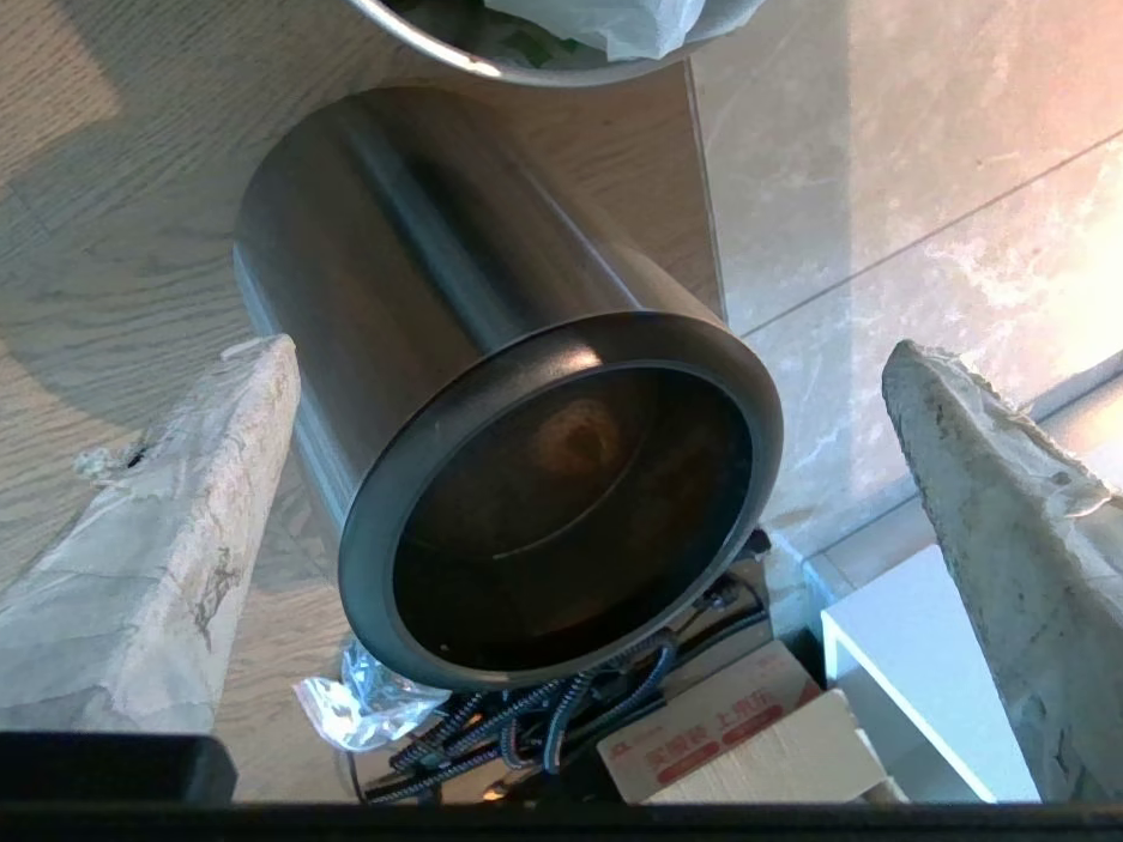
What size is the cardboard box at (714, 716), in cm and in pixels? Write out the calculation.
True span ~ 28.7 cm
Edge pixels: (612, 777), (800, 666)
Span in the image = sqrt((800 - 612)**2 + (777 - 666)**2) = 218 px
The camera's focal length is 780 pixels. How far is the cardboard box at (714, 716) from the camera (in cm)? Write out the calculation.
Distance = focal length * true span / span in the image = 780 * 28.7 / 218 = 102.7 cm
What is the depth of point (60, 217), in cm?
46.3
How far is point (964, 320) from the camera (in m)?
0.898
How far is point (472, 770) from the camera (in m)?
0.970
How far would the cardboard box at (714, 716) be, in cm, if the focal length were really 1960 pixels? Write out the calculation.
Distance = focal length * true span / span in the image = 1960 * 28.7 / 218 = 258.0 cm
